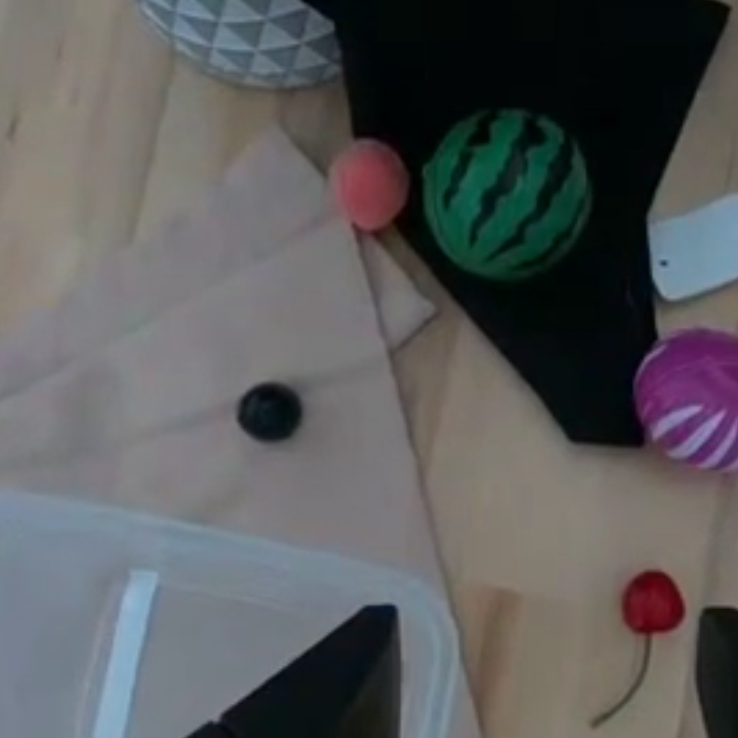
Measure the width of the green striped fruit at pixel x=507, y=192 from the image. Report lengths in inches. 2.4 in
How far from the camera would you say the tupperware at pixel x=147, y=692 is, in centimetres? 35.4 cm
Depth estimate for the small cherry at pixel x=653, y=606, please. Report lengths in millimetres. 332 mm
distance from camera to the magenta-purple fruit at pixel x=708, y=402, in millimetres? 308 mm
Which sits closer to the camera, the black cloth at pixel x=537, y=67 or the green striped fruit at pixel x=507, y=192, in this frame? the green striped fruit
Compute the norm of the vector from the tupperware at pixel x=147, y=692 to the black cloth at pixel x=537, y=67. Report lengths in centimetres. 30.0 cm
